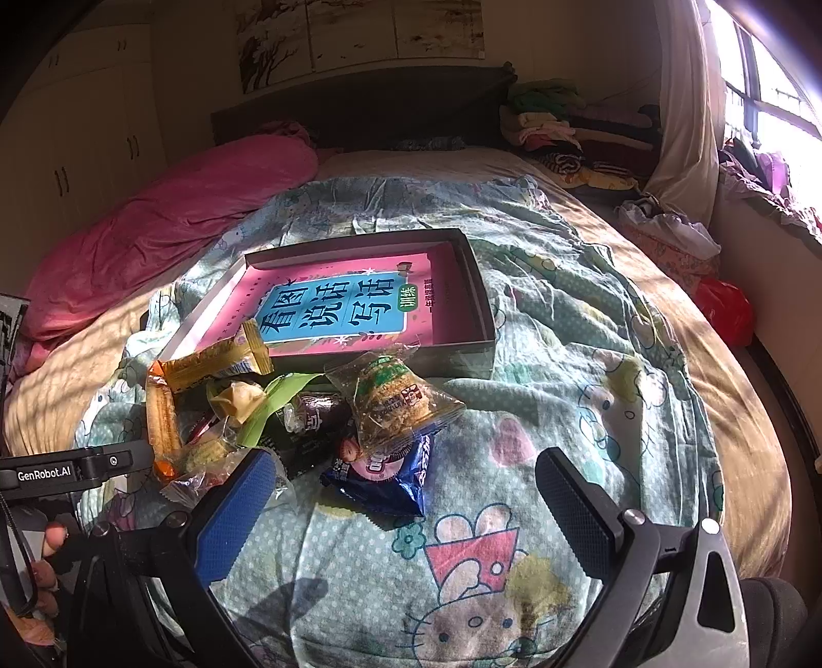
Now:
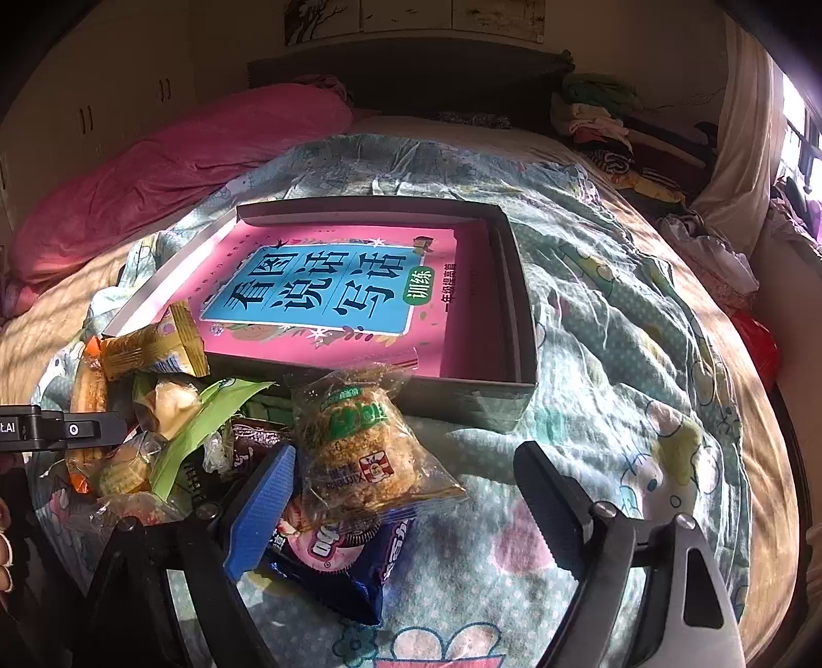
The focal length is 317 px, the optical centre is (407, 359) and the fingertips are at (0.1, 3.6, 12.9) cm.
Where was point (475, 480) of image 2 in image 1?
[469, 411]
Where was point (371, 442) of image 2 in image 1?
[404, 383]
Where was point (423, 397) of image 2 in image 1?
[426, 361]
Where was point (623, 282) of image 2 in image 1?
[563, 269]
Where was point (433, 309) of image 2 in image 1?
[421, 312]
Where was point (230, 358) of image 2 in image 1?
[288, 358]
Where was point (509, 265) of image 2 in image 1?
[471, 273]
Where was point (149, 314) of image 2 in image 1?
[190, 346]
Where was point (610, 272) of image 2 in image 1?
[553, 263]
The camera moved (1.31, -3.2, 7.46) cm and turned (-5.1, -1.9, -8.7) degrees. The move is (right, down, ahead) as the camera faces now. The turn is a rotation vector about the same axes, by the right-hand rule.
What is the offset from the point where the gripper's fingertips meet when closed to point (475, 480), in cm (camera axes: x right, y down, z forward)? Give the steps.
In image 1: (469, 411)
Lens distortion: small
With the camera's turn undone = (469, 411) rotated by (5.1, 1.9, 8.7) degrees = (473, 392)
Parallax in y = 392 − 480 = -88 px
Pixels from centre = 392 − 359 = 33 px
Depth = (focal length × move down − pixels from centre × move ahead) ÷ parallax = (317 × (-3.2) − 33 × 7.46) ÷ (-88) = (-1014.4 − 246.18) ÷ (-88) = -1260.58 ÷ (-88) = 14.3 cm
Right of the camera ≈ 3.3 cm
Down from the camera ≈ 5.9 cm
From the fingertips = (right, down, depth) − fingertips = (3.3, 5.9, 14.3) − (0.1, 3.6, 12.9) = (3.2, 2.3, 1.4) cm
Between the fingers? no
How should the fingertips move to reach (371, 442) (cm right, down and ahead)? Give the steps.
In image 1: (404, 383)
Lens distortion: small
With the camera's turn undone = (404, 383) rotated by (5.1, 1.9, 8.7) degrees = (413, 355)
Parallax in y = 355 − 442 = -87 px
Pixels from centre = 355 − 359 = -4 px
Depth = (focal length × move down − pixels from centre × move ahead) ÷ parallax = (317 × (-3.2) − (-4) × 7.46) ÷ (-87) = (-1014.4 − (-29.84)) ÷ (-87) = -984.56 ÷ (-87) = 11.3 cm
Right of the camera = (x − centre x) × depth ÷ focal length = (371 − 407) × 11.3 ÷ 317 = -1.3 cm
Down from the camera = (y − centre y) × depth ÷ focal length = (442 − 359) × 11.3 ÷ 317 = 3.0 cm
From the fingertips = (right, down, depth) − fingertips = (-1.3, 3.0, 11.3) − (0.1, 3.6, 12.9) = (-1.4, -0.6, -1.6) cm
Between the fingers? yes
